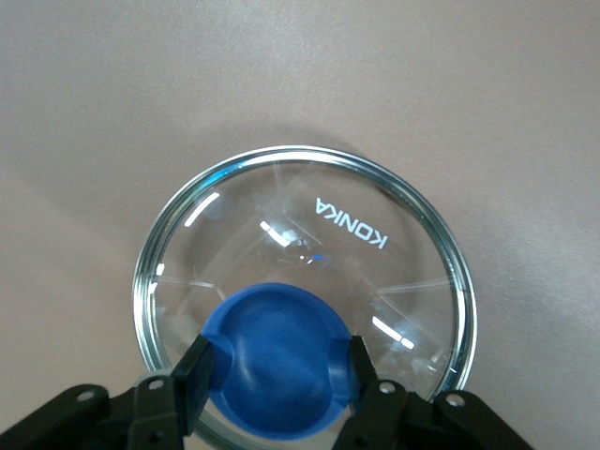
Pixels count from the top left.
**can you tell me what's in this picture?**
a robot gripper is holding the blue knob of a round glass lid with a shiny rim, over a plain greyish surface.

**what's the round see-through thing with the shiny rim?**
a glass lid

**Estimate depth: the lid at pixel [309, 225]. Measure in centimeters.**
Around 18.8 centimeters.

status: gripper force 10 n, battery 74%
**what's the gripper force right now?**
10 n

